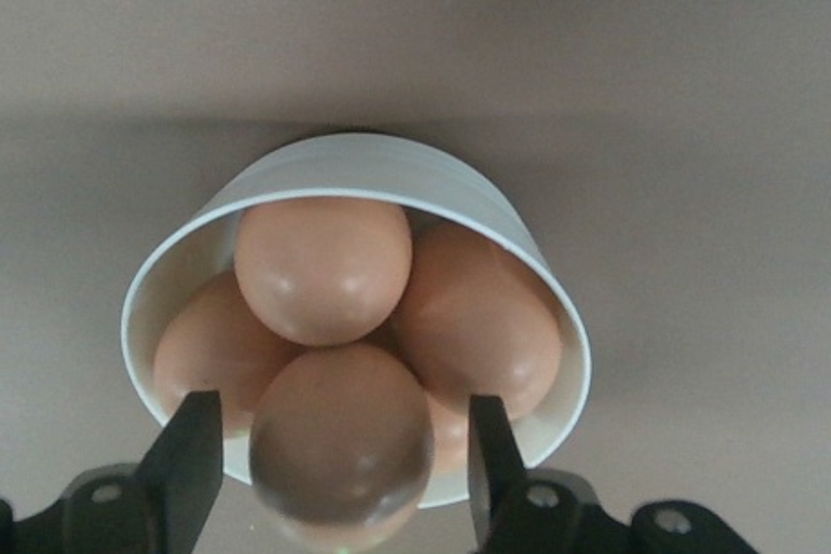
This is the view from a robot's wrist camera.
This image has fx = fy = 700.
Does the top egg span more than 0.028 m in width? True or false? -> true
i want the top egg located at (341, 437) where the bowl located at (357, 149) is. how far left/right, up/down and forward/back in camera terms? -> right 0.00 m, up 0.06 m and forward 0.02 m
